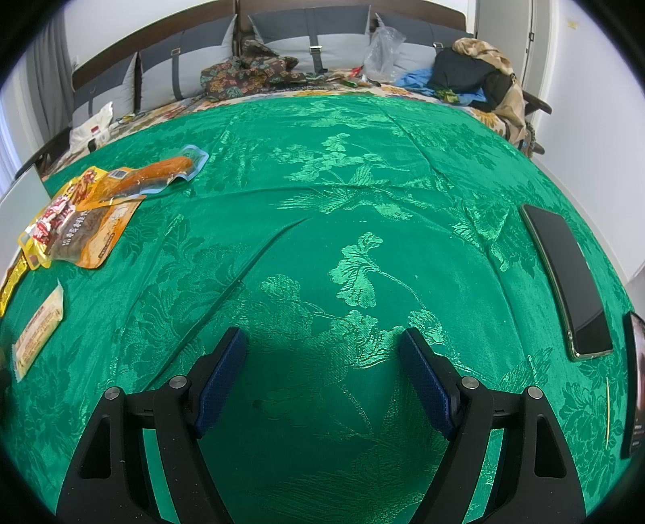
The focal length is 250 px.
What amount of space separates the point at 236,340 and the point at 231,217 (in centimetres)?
10.4

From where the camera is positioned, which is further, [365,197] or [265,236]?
[365,197]

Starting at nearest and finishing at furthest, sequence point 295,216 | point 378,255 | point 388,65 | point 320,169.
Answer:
point 378,255
point 295,216
point 320,169
point 388,65

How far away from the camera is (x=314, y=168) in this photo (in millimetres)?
213

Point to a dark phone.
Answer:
(564, 278)

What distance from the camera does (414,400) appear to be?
9.7 cm

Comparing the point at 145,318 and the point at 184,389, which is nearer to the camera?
the point at 184,389

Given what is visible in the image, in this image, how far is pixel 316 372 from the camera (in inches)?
4.23

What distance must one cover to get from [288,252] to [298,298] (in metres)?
0.034

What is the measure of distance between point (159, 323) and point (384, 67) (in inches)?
47.75

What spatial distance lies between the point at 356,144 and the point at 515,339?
0.236 metres

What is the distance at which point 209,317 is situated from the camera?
124mm

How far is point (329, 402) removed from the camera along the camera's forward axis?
99 mm

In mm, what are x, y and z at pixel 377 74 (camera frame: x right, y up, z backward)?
(253, 833, -814)

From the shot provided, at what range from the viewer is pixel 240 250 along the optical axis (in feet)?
0.502

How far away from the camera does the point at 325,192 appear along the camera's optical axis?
0.621ft

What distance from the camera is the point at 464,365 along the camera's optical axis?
4.09 inches

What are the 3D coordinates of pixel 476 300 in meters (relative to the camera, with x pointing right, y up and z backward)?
(0.094, -0.020, -0.126)
